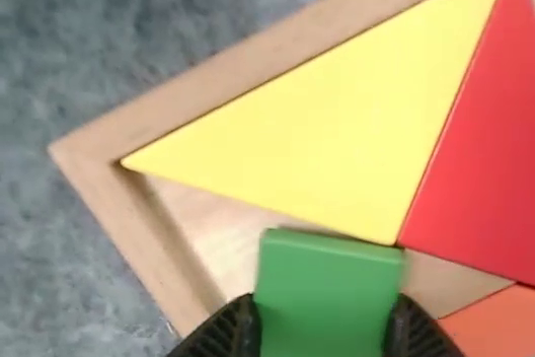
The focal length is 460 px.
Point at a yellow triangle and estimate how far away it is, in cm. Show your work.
Position in the image: (327, 146)
Endpoints: (302, 66), (393, 242)
Size in pixels = sqrt((393 - 302)^2 + (242 - 66)^2) = 198 px
True size: about 4.9 cm
Distance from the camera = focal length * true size / size in pixels = 460 * 4.9 / 198 = 11.4 cm
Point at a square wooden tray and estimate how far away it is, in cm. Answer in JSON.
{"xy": [185, 238], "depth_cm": 12.3}
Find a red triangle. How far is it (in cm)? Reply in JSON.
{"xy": [499, 208], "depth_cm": 12.0}
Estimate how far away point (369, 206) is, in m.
0.116
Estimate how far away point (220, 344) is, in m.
0.102
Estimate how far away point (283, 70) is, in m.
0.104
